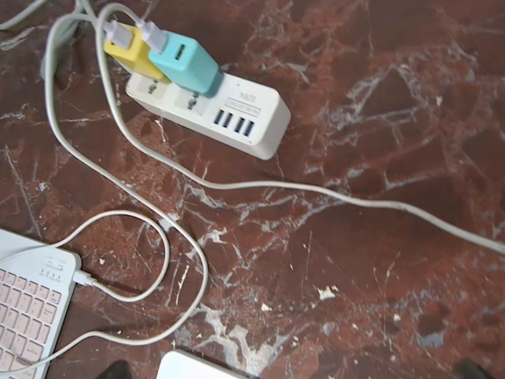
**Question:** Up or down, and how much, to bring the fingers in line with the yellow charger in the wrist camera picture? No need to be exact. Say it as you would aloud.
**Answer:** seven centimetres up

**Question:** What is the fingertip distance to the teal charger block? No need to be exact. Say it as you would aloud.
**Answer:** twenty-two centimetres

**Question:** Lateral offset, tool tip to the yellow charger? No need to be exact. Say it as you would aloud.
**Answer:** thirteen centimetres to the left

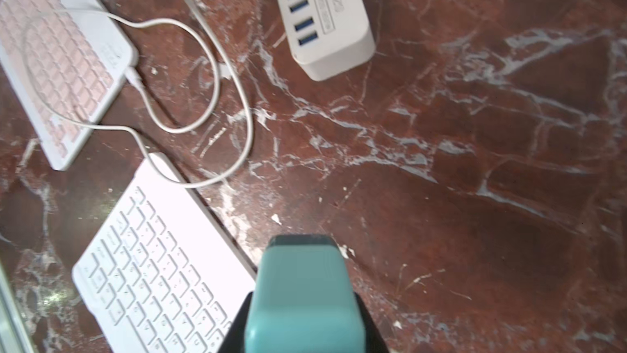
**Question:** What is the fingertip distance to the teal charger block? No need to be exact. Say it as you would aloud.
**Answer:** four centimetres

